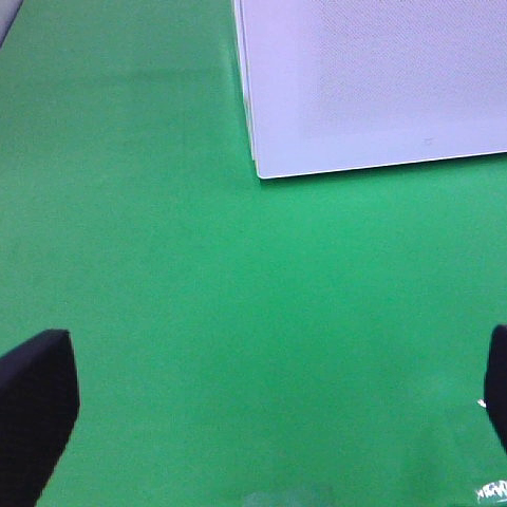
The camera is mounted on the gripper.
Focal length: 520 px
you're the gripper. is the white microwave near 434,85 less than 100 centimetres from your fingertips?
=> yes
